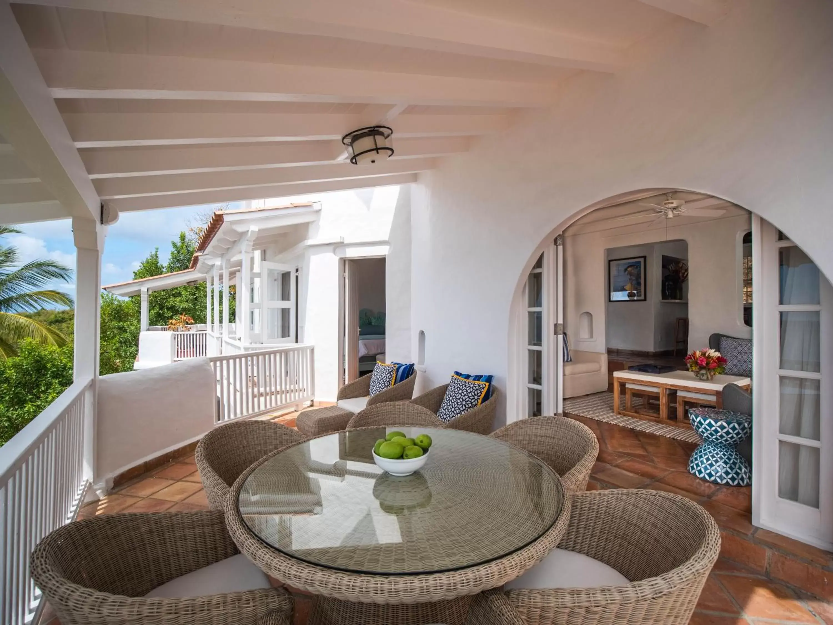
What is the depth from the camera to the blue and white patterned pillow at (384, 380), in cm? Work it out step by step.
Opposite edges: (378, 361), (378, 393)
True span across the line of sight ≈ 33.3 cm
Span in the image = 393 - 361 = 32 px
Focal length ≈ 430 px
Depth = focal length × true span / span in the image = 430 × 33.3 / 32 = 447.5 cm
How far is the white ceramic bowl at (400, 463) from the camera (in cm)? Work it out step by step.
Opposite edges: (372, 454), (428, 457)
True span across the line of sight ≈ 21.5 cm
Span in the image = √((428 - 372)² + (457 - 454)²) = 56 px
Depth = focal length × true span / span in the image = 430 × 21.5 / 56 = 165.1 cm
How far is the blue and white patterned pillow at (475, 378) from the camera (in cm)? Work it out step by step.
Opposite edges: (454, 374), (492, 375)
True span across the line of sight ≈ 32.1 cm
Span in the image = √((492 - 454)² + (375 - 374)²) = 38 px
Depth = focal length × true span / span in the image = 430 × 32.1 / 38 = 363.2 cm
